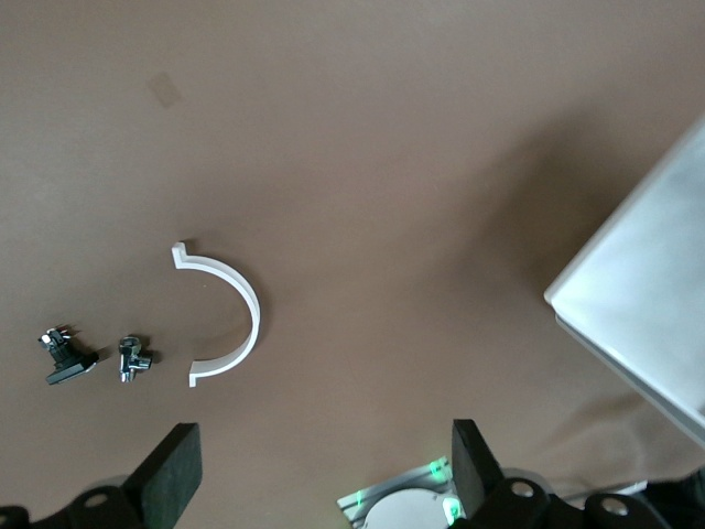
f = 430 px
> Can you tell how far the spot at <321, 125> is from the camera? Reply in plain English.
Close to 46.9 cm.
> Need depth of the spot at <335, 381> from the camera. Reply in plain English.
The camera is 60.3 cm from the spot at <335, 381>.
> Is it the spot at <562, 49> or the spot at <529, 359> that's farther from the camera? Reply in plain English.
The spot at <529, 359> is more distant.
> closer to camera: the spot at <449, 186> or the spot at <644, 432>? Reply in plain English.
It's the spot at <449, 186>.
> Can you estimate how far the spot at <449, 186> is from the spot at <644, 432>? Reply in plain English.
I get 56.9 cm.
